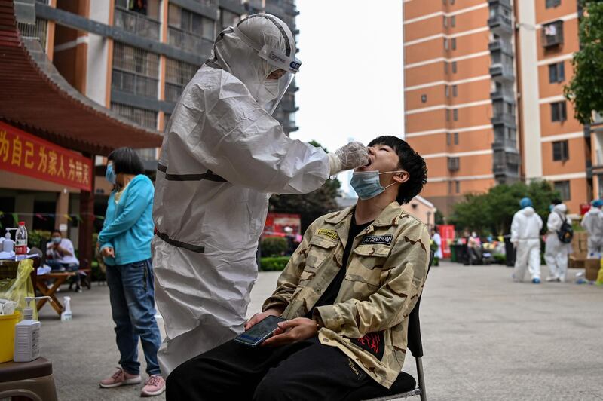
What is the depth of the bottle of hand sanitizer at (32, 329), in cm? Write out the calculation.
Edge pixels: (35, 296), (23, 362)
True size ≈ 30.2 cm
Size in pixels = sqrt((35 - 23)^2 + (362 - 296)^2) = 67 px
Focal length ≈ 550 px
Depth = focal length * true size / size in pixels = 550 * 30.2 / 67 = 247.9 cm
